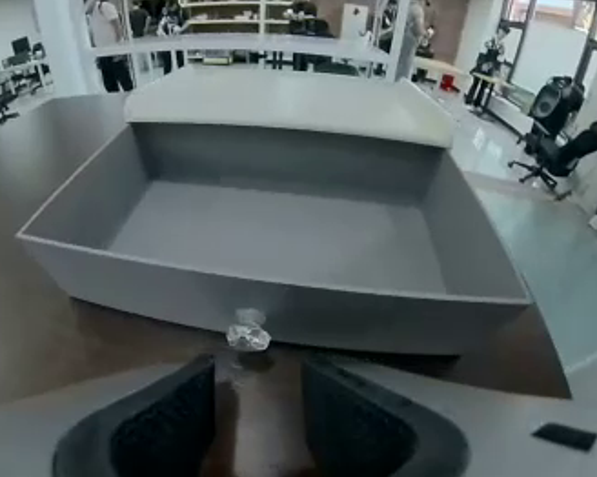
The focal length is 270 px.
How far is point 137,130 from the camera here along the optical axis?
0.612ft

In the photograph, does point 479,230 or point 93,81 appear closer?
point 479,230

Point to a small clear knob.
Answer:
(250, 335)

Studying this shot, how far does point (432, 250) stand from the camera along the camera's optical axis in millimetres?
192

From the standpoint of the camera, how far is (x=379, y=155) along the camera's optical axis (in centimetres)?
20.0

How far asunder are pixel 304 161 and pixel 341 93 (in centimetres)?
7.9

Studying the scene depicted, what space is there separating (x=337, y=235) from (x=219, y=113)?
12.1 cm

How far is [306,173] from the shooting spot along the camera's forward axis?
217mm

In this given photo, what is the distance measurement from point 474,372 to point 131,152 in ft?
0.912

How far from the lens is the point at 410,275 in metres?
0.176

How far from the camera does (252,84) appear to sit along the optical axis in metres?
0.229

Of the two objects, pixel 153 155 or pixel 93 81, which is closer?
pixel 153 155

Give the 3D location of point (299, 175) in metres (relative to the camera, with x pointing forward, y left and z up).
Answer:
(0.218, -0.001, 0.050)

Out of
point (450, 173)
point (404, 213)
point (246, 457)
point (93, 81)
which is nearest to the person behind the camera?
point (246, 457)

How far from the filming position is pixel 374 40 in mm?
1670

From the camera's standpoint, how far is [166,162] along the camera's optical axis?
210 millimetres

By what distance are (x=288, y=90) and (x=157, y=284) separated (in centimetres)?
19.6

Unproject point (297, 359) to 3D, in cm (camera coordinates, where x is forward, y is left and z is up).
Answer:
(13.8, -0.1, -6.3)
